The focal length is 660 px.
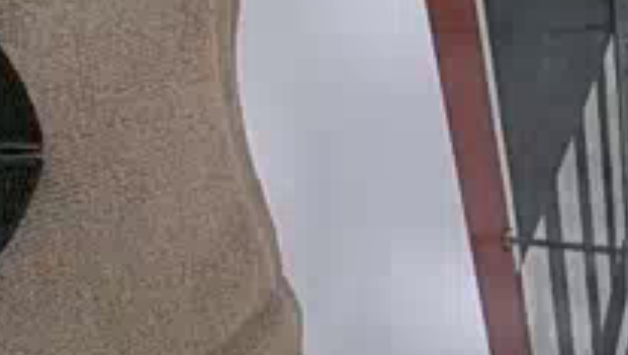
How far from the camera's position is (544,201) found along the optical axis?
432.1 centimetres

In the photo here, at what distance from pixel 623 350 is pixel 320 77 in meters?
8.158

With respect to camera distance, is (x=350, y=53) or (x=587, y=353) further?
(x=587, y=353)

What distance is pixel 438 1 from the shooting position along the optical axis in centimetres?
266.9

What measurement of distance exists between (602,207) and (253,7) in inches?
244.84

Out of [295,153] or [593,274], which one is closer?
[295,153]

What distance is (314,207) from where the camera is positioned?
0.359 metres

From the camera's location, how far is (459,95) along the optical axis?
2941 mm

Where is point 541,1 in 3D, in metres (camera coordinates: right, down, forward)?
(1.379, -1.079, 4.091)

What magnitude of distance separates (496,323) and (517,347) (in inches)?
18.22

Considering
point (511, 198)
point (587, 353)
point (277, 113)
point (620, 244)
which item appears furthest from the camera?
point (620, 244)

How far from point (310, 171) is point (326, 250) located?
4.8 centimetres

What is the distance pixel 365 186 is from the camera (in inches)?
15.96

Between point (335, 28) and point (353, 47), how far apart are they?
0.022 metres

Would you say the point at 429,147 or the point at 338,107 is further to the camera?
the point at 429,147

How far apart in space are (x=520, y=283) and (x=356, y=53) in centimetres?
372.5

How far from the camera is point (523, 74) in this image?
3795mm

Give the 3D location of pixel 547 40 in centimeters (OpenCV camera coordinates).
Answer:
(146.9, -87.0, 426.1)

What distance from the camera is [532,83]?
3.967m

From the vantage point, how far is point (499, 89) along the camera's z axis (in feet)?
11.279

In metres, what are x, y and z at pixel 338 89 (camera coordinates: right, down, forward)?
(0.013, -0.050, 0.372)

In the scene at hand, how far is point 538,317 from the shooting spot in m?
4.243

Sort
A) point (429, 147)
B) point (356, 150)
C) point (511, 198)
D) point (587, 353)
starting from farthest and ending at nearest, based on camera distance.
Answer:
point (587, 353) → point (511, 198) → point (429, 147) → point (356, 150)
